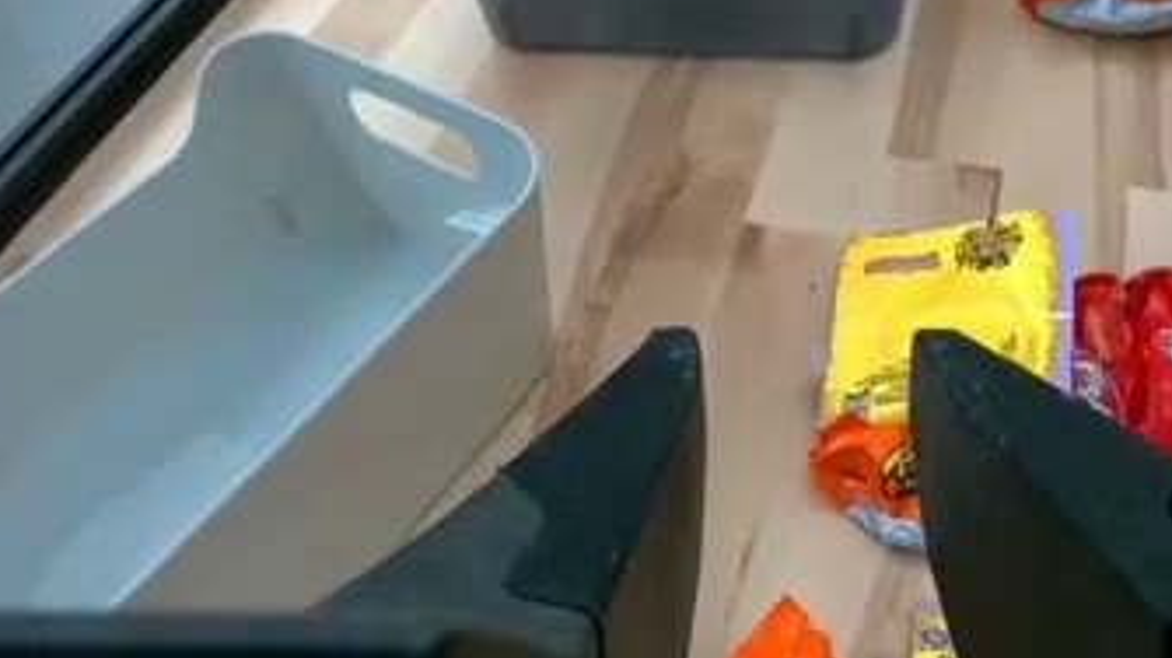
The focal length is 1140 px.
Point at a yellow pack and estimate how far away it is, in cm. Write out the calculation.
Position in the image: (970, 278)
Edge pixels: (831, 337), (1062, 300)
Apparent size = √((1062 − 831)² + (337 − 300)²) = 234 px
Physical size ≈ 7.1 cm
Distance from the camera = focal length × physical size ÷ apparent size = 1140 × 7.1 ÷ 234 = 34.6 cm
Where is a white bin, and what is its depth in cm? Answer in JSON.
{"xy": [173, 435], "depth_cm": 35.9}
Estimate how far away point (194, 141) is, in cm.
37.3
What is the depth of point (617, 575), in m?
0.06
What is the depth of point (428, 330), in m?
0.29
